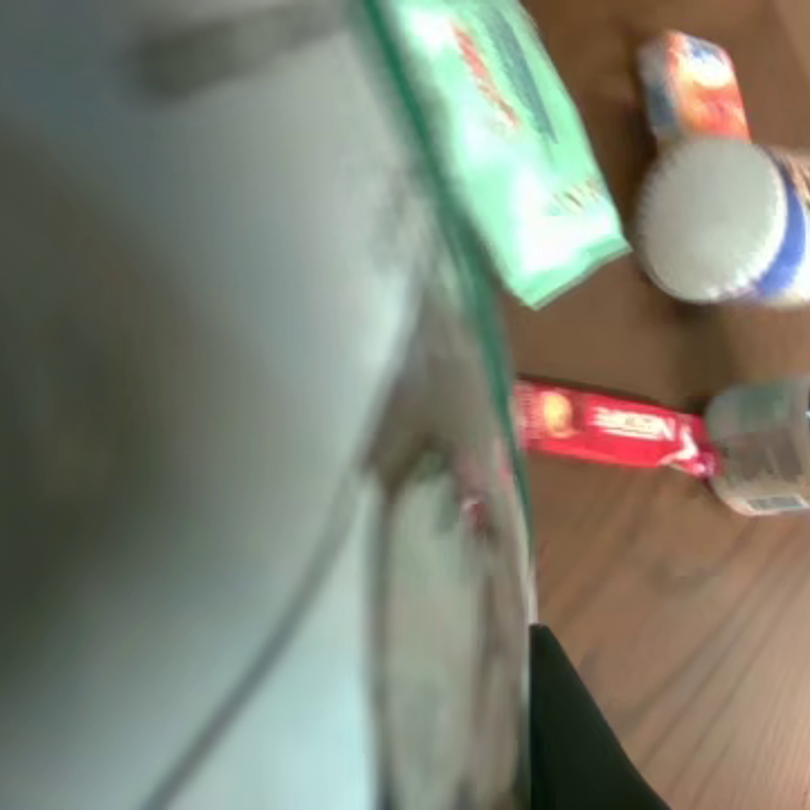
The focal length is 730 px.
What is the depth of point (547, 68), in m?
0.303
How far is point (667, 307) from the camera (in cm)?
37.0
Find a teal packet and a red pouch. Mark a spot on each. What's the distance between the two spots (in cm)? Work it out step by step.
Teal packet: pixel (505, 131), depth ≈ 27.4 cm
Red pouch: pixel (583, 426), depth ≈ 29.5 cm
Gap across the image ≈ 11.6 cm
Depth gap = 29.5 - 27.4 = 2.1 cm
Distance = √(gap across the image² + depth gap²) = √(11.6² + 2.1²) = 11.8 cm
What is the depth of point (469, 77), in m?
0.267
